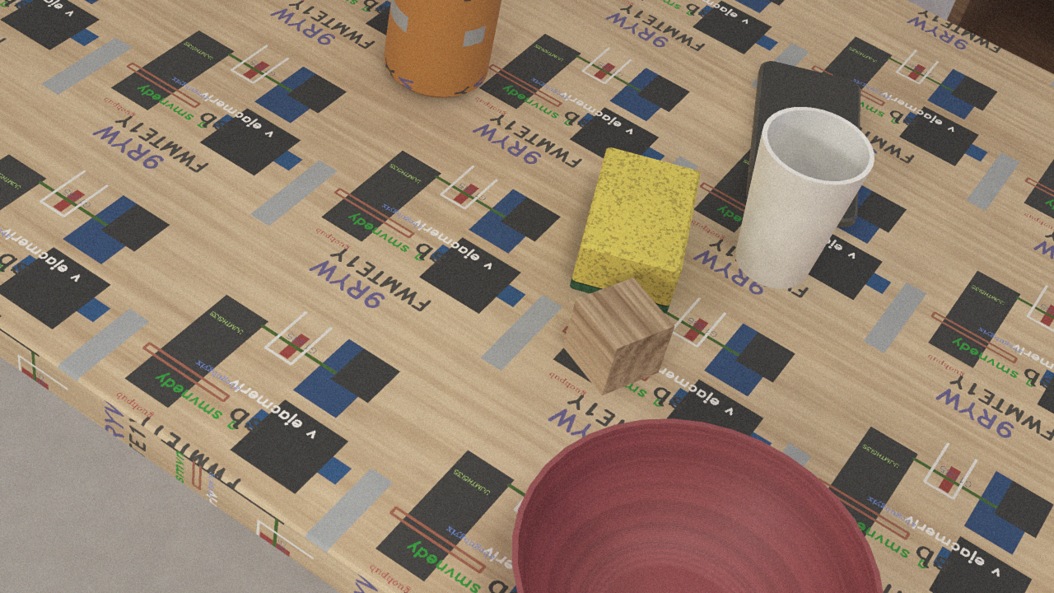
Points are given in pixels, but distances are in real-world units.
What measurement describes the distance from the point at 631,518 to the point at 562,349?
0.436 feet

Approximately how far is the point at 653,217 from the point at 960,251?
229 mm

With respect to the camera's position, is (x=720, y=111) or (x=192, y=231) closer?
(x=192, y=231)

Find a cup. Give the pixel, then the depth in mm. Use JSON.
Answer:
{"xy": [795, 200], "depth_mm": 957}

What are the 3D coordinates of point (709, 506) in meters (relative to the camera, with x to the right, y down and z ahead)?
(0.098, 0.112, 0.866)

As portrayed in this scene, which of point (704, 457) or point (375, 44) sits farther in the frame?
point (375, 44)

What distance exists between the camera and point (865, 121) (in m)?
1.154

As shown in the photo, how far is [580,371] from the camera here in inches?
37.21

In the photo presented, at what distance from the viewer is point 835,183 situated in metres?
0.944

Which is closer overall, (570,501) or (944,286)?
(570,501)

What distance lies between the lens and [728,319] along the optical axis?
995 mm

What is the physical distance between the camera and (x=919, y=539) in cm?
90.3

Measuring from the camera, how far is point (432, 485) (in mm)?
871

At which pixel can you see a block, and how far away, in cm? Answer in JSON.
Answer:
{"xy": [617, 336], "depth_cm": 91.2}

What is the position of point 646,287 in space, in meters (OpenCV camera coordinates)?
(0.072, -0.005, 0.976)

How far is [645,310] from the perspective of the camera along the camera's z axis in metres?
0.930

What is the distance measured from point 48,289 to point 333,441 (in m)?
0.190

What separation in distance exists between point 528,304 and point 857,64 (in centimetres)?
37.5

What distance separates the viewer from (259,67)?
3.551 ft
